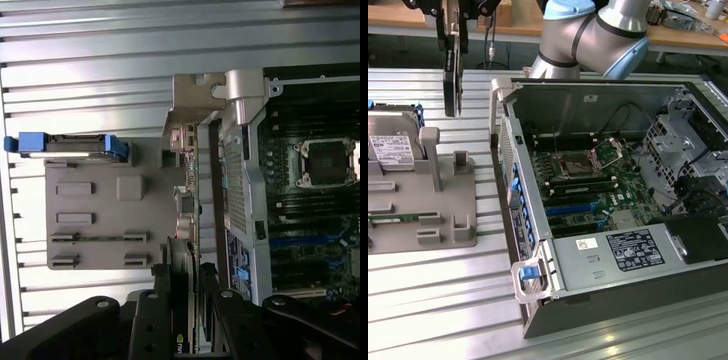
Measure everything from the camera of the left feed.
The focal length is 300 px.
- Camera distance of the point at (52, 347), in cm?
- 7.9 centimeters
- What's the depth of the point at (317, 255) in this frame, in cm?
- 46.3 centimeters
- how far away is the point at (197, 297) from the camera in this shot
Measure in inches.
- 5.4 inches
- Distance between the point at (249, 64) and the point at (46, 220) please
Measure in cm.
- 40.8 centimeters
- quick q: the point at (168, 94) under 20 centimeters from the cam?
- no
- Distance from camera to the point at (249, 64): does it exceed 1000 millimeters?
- no
